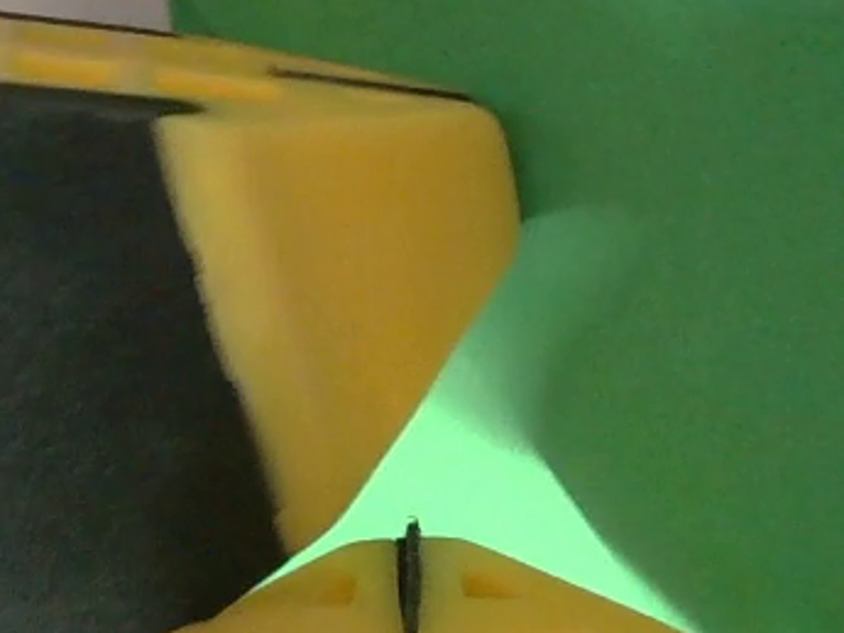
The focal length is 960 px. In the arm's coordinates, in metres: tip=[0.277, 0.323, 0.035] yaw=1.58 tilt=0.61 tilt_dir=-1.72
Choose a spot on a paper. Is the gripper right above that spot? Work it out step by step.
Paper: pixel (781, 128)
Where the gripper would land: (510, 479)
Offset right in the picture ≈ 0.025 m
Offset up in the picture ≈ 0.046 m
Picture right, in the arm's axes = (cos(yaw), sin(yaw)) = (cos(1.58), sin(1.58)) = (-0.009, 1.000)
Picture up, in the arm's axes = (-sin(yaw), cos(yaw)) = (-1.000, -0.009)
Move = offset right × picture right + offset up × picture up = 0.025 × (-0.009, 1.000) + 0.046 × (-1.000, -0.009) = (-0.046, 0.025) m
Target = tip + move = (0.277, 0.323) + (-0.046, 0.025) = (0.231, 0.348) m
Distance to move = √((-0.046)² + 0.025²) = 0.052 m
Lined up (within 0.02 m)? 0.052 ≥ 0.02, so no
